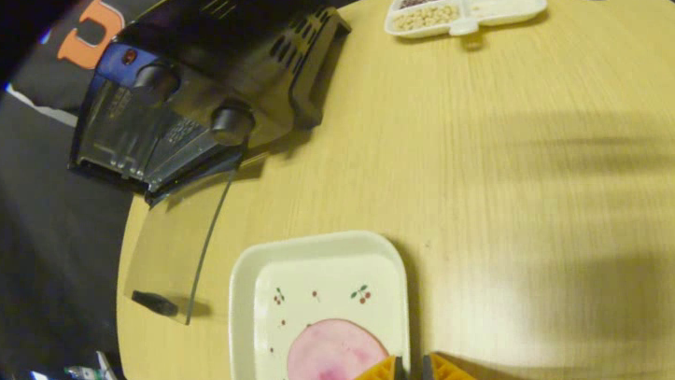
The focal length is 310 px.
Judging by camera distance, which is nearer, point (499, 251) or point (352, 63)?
point (499, 251)

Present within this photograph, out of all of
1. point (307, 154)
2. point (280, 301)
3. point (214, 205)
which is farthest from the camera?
point (214, 205)

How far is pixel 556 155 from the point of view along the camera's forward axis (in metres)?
0.120

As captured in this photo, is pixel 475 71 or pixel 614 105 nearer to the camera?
pixel 614 105

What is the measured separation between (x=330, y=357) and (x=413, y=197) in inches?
4.50

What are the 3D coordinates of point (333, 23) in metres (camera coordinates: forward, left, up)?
(0.299, 0.020, 0.222)

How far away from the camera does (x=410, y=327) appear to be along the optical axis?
131 mm

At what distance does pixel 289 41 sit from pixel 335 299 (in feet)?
0.783

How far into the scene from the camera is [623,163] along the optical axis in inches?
3.77

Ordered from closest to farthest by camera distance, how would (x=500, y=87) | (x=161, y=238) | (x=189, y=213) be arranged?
(x=500, y=87) < (x=189, y=213) < (x=161, y=238)

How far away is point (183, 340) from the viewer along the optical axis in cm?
27.9

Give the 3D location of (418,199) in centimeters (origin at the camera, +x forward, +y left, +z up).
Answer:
(15.9, -4.4, -0.5)

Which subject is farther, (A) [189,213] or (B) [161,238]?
(B) [161,238]

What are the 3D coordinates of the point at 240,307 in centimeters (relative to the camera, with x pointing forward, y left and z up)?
(20.0, 7.8, -9.3)

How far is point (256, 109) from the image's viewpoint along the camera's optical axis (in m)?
0.213

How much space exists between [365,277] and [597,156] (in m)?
0.147

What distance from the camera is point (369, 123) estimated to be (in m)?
0.213

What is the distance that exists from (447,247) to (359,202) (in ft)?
0.219

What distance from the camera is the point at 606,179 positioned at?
0.325 ft

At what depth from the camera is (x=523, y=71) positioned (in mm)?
155

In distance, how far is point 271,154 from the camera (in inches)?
11.01

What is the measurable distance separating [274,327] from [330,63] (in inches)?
11.26

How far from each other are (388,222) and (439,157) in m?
0.051
